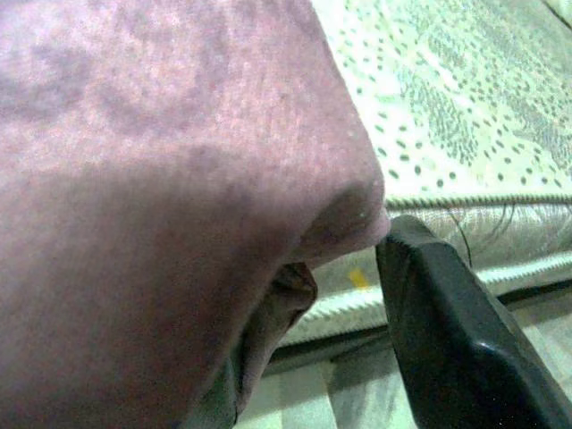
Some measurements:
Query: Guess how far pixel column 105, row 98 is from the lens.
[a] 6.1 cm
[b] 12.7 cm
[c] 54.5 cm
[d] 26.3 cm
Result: [a] 6.1 cm
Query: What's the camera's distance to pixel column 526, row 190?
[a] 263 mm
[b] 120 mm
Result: [a] 263 mm
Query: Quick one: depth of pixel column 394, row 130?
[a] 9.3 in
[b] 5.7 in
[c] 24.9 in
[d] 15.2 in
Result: [a] 9.3 in
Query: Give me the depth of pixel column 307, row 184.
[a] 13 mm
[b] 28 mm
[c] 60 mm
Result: [c] 60 mm
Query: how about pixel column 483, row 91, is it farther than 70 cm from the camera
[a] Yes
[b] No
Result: [b] No
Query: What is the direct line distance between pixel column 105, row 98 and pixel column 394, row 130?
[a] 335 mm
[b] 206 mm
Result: [b] 206 mm
